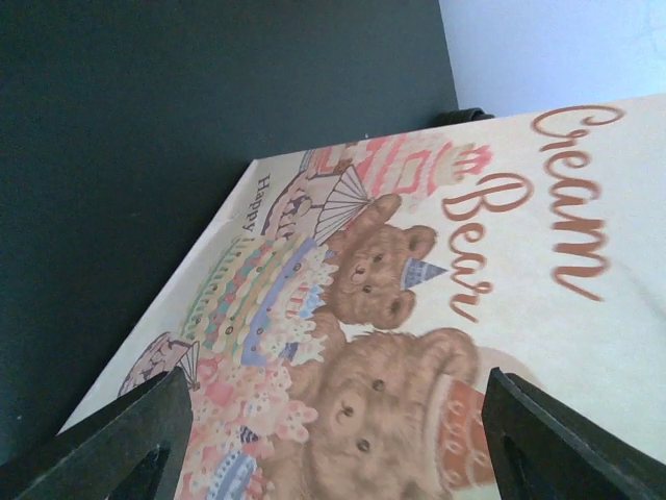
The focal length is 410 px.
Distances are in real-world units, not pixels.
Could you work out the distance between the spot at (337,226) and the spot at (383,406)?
0.084 metres
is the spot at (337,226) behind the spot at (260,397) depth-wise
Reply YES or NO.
YES
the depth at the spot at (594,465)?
0.056 metres
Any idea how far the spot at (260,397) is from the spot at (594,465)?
0.113 metres
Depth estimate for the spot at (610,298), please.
0.104 metres
